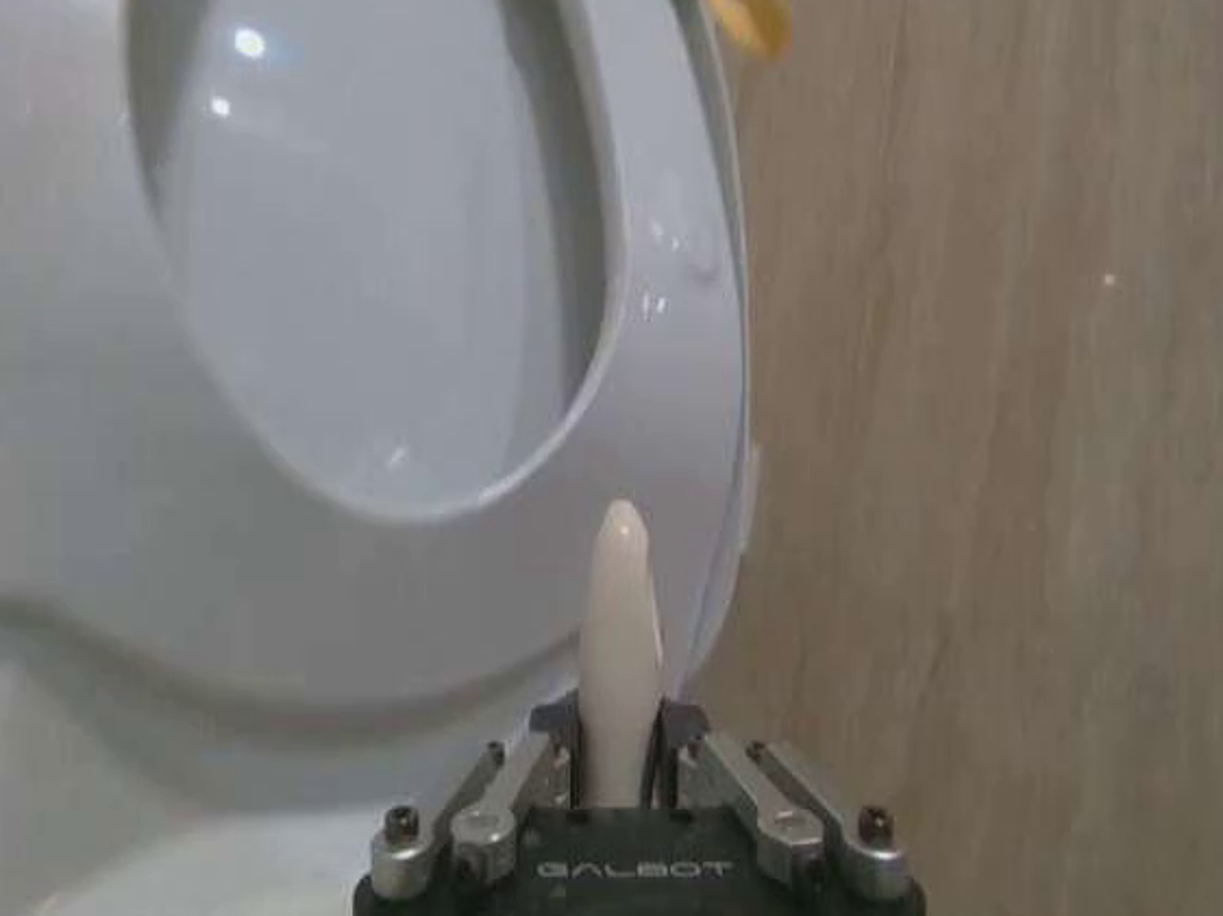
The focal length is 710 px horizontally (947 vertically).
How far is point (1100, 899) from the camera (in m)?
0.482
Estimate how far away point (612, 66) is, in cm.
35.6
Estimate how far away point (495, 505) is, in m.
0.303
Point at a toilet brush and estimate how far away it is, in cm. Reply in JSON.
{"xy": [621, 627], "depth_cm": 18.8}
